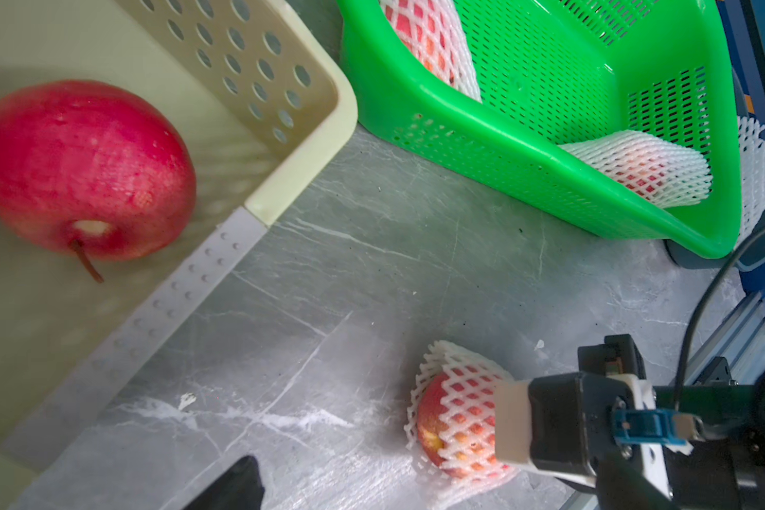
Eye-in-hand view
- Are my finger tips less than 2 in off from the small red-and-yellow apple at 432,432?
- no
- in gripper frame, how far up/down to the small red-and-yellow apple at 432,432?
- 2.7 in down
